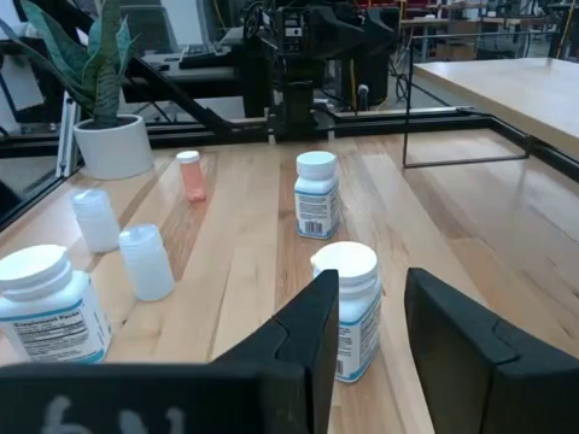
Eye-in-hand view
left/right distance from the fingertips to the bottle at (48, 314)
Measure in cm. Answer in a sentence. Compared with the fingertips, the bottle at (48, 314) sits off to the side by 19.6 cm left.
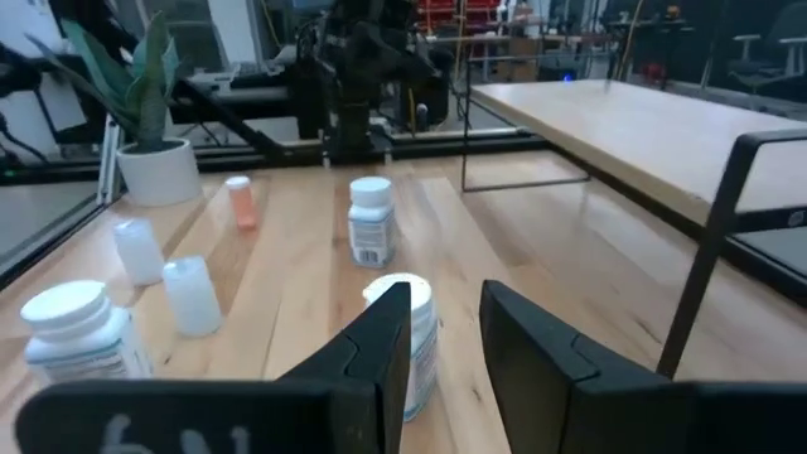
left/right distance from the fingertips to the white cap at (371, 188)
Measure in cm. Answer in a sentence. Compared with the fingertips, the white cap at (371, 188) sits off to the side by 4.7 cm left.
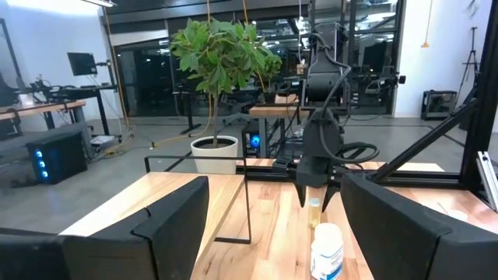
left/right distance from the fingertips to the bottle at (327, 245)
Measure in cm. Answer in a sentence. Compared with the fingertips, the bottle at (327, 245) sits off to the side by 10.6 cm right.
